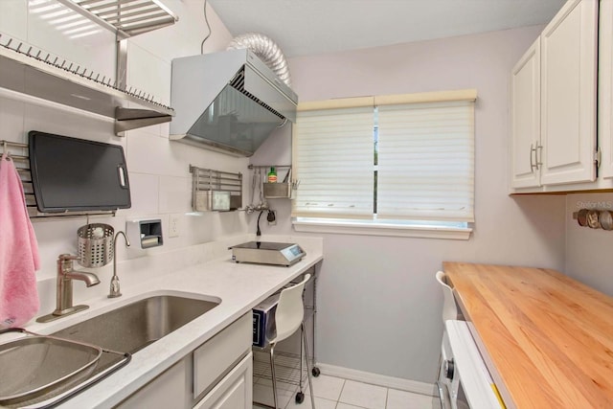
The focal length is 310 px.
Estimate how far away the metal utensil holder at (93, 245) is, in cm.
114.9
